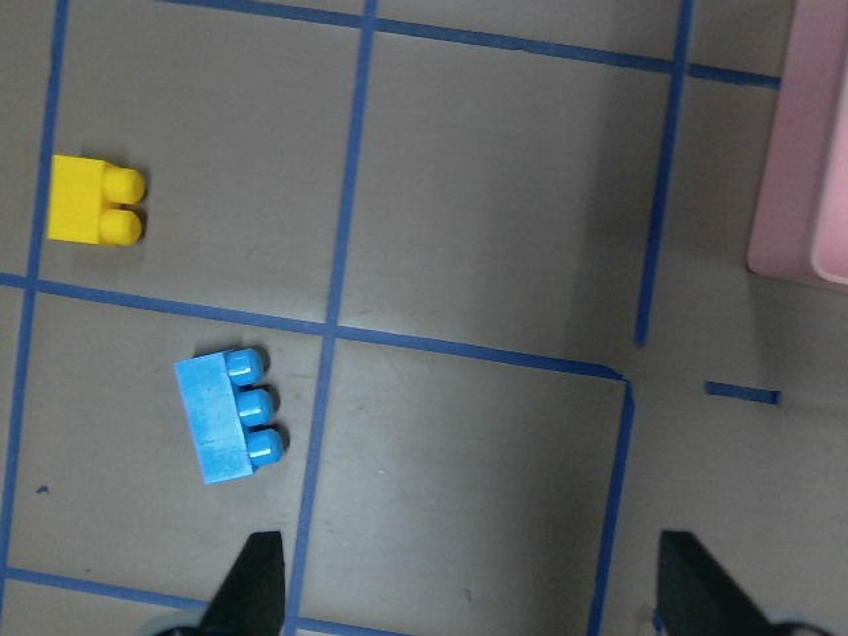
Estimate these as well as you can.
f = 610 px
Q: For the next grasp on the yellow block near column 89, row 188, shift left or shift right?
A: left
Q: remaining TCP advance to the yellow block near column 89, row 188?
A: approximately 30.7 cm
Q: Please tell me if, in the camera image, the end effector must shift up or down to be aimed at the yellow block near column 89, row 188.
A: up
